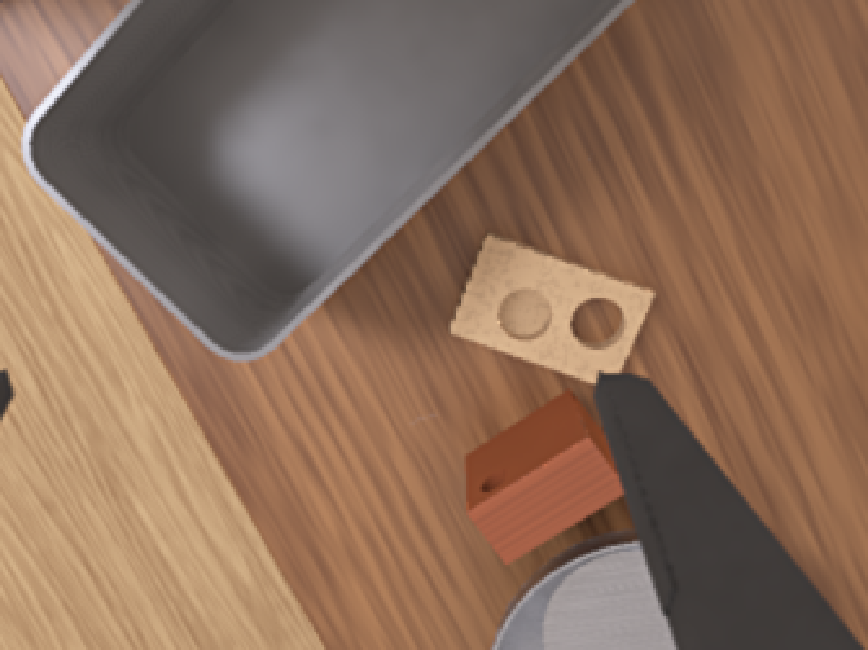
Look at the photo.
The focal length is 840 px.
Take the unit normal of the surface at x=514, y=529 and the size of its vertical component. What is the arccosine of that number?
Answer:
0 degrees
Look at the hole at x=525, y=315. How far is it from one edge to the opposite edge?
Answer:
1.0 in
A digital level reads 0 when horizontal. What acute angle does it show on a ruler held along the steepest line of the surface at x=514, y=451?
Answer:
90 degrees
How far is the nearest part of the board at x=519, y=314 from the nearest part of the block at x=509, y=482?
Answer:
0.3 in
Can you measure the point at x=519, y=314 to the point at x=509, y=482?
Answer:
3.2 in
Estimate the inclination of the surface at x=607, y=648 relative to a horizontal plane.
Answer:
0 degrees
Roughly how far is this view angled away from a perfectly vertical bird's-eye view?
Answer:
16 degrees
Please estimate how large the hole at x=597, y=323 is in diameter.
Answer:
1.0 in
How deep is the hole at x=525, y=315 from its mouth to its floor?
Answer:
0.3 in
